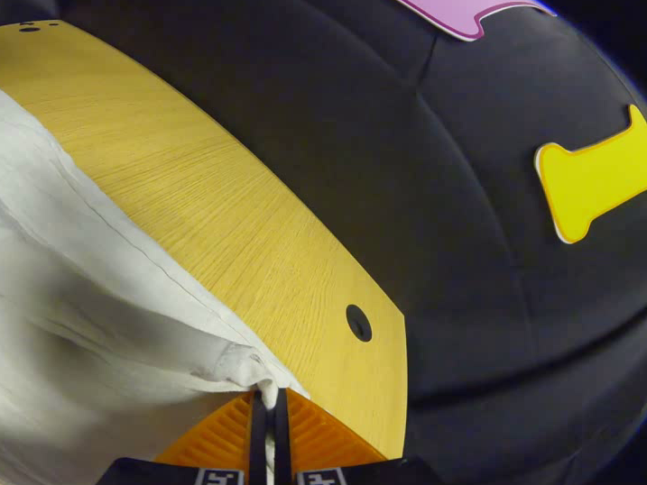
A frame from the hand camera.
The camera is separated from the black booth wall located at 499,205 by 361 millimeters.
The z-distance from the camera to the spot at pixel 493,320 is 491 millimeters.
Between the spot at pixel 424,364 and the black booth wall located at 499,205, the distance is 410 millimeters.
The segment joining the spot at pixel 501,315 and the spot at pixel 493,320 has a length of 21 millimeters.
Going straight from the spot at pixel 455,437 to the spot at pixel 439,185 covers 535 millimeters.
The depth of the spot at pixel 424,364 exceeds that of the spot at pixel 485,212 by 183 millimeters.
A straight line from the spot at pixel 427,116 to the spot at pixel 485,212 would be 173 millimeters long.
